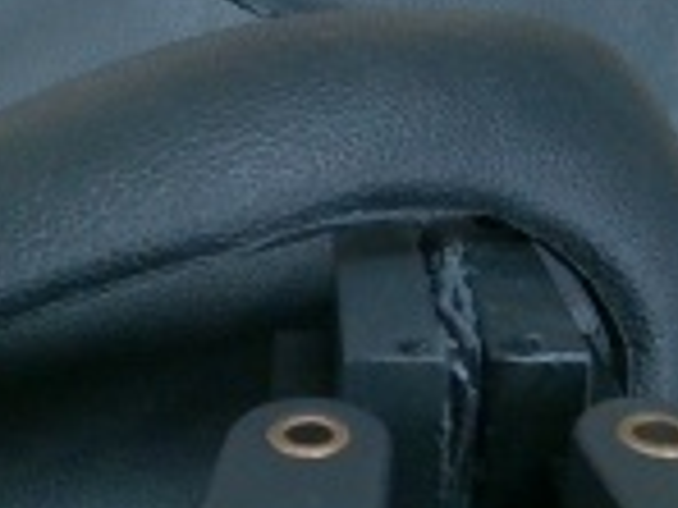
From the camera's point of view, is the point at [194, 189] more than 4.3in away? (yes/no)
No
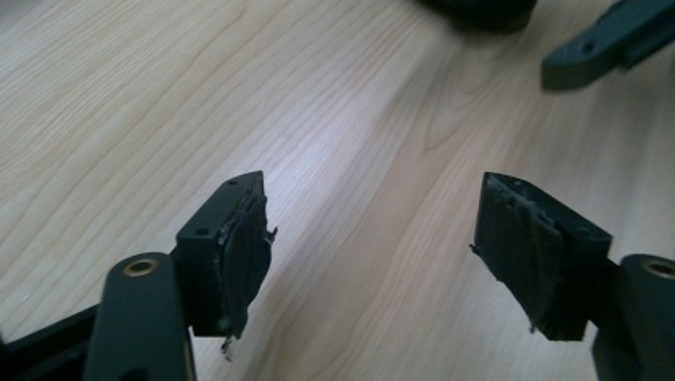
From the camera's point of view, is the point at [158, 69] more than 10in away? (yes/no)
No
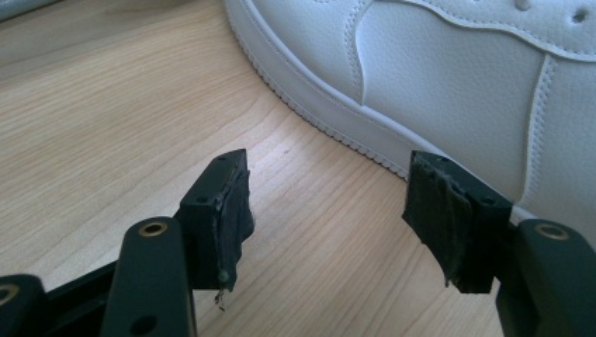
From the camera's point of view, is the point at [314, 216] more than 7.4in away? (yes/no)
No
